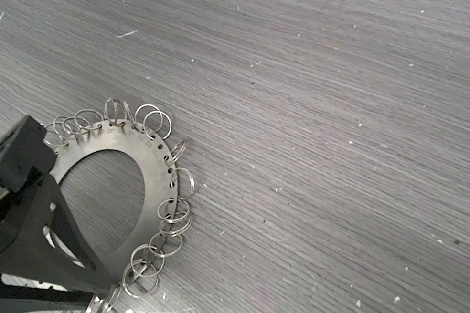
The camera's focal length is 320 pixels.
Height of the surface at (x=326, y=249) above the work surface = 0.0 cm
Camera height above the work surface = 21.3 cm
